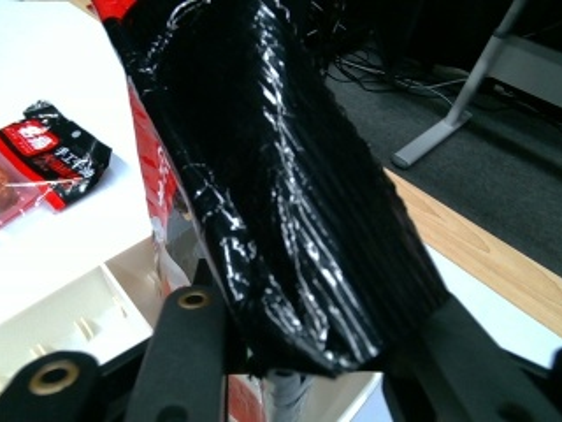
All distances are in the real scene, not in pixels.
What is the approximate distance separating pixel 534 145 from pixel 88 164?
1.825 metres

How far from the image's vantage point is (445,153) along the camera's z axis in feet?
5.012

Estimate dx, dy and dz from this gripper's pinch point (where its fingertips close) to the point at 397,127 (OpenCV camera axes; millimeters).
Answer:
(475, -350, 1489)

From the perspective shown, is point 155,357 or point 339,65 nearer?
point 155,357

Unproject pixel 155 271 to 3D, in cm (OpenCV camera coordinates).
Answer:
(-7.9, 3.8, 23.4)

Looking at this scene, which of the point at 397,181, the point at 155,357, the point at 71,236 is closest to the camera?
the point at 155,357

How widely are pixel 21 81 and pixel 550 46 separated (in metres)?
1.689

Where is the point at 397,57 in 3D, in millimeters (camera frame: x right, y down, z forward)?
(480, -636, 1607)

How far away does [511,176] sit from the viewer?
1.493 metres

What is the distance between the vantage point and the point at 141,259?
0.225 meters

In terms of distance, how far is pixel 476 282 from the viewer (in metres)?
0.305

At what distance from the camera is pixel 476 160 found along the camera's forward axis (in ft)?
5.012

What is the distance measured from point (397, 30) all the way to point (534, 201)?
84.6 cm

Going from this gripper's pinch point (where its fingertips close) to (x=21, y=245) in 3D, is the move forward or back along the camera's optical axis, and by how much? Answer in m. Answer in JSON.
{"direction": "forward", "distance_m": 0.150}

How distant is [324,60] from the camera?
5.878 feet

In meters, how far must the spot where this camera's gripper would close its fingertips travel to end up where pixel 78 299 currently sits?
0.154

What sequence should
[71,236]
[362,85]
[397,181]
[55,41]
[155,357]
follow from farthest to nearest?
[362,85] → [55,41] → [397,181] → [71,236] → [155,357]

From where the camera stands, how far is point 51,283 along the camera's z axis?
9.77 inches

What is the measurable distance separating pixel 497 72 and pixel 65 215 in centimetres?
157.7

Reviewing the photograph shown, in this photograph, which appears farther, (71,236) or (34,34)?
(34,34)

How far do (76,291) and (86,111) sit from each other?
0.766 ft

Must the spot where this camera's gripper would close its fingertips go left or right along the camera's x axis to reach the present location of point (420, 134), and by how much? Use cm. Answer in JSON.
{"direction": "right", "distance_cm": 56.4}

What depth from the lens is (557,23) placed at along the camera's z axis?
4.643 ft

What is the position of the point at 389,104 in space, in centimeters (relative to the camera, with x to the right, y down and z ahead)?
(46.9, -46.6, 170.3)

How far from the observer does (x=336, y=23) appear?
1753mm

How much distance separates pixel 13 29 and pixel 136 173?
0.311m
